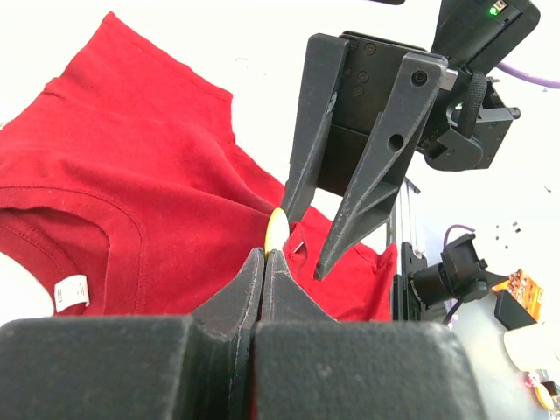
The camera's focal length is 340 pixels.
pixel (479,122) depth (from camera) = 26.9 cm
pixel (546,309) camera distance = 91.3 cm
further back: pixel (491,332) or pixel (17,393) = Pixel (491,332)
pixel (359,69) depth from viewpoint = 19.1 cm
